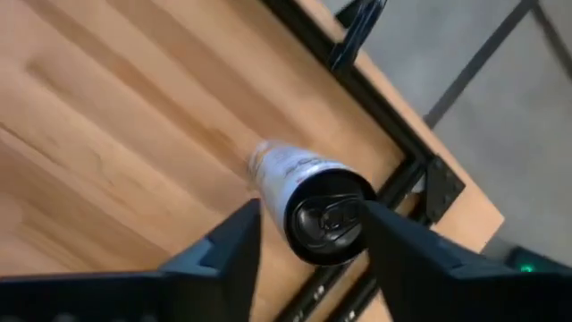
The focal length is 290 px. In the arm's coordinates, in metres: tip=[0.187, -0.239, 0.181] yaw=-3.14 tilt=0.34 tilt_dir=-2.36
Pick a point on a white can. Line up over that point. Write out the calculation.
White can: pixel (307, 183)
Spot straight below the gripper: (284, 182)
Error right in the picture ≈ 0.010 m
Error up in the picture ≈ 0.001 m
Picture right, in the arm's axes = (cos(yaw), sin(yaw)) = (cos(-3.14), sin(-3.14)) = (-1.000, -0.002)
Picture up, in the arm's axes = (-sin(yaw), cos(yaw)) = (0.002, -1.000)
Move = error right * picture right + error up * picture up = 0.010 * (-1.000, -0.002) + 0.001 * (0.002, -1.000) = (-0.010, -0.001) m
New position = tip + move = (0.187, -0.239) + (-0.010, -0.001) = (0.177, -0.240) m
Distance to move = sqrt((-0.010)^2 + (-0.001)^2) = 0.010 m
Lined up already (within 0.02 m)? 0.010 < 0.02, so yes
